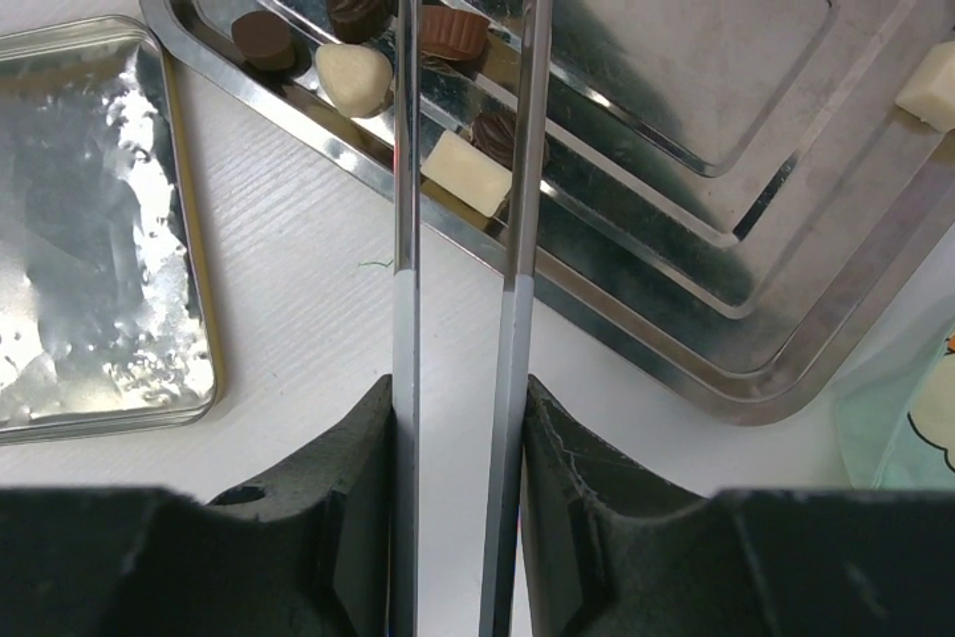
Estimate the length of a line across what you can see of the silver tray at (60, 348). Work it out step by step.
Real size ≈ 18.8 cm
Edges: (21, 33), (64, 434)
Size in the image = √((64 − 21)² + (434 − 33)²) = 403 px
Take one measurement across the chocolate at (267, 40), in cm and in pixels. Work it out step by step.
Real size ≈ 2.4 cm
Edges: (237, 48), (291, 35)
Size in the image = √((291 − 237)² + (48 − 35)²) = 56 px
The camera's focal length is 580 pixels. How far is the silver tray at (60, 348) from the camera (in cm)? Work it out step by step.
Distance = focal length × real size / size in the image = 580 × 18.8 / 403 = 27.1 cm
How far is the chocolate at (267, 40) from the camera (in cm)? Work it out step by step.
Distance = focal length × real size / size in the image = 580 × 2.4 / 56 = 24.9 cm
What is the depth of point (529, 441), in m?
0.11
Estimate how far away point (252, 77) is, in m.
0.25
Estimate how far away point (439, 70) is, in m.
0.25
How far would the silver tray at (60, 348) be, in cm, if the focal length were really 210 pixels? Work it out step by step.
Distance = focal length × real size / size in the image = 210 × 18.8 / 403 = 9.8 cm
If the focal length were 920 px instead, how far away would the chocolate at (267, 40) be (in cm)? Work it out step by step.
Distance = focal length × real size / size in the image = 920 × 2.4 / 56 = 39.4 cm
